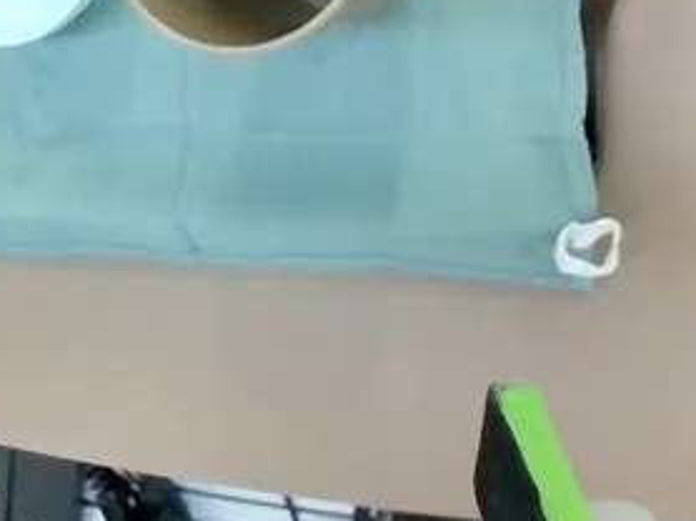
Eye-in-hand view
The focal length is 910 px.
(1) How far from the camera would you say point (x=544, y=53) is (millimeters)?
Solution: ~384 millimetres
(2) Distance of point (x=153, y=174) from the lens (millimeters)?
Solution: ~439 millimetres
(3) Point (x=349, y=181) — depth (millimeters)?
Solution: ~417 millimetres
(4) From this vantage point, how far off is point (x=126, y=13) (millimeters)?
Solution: ~429 millimetres
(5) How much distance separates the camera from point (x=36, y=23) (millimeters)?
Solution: ~383 millimetres
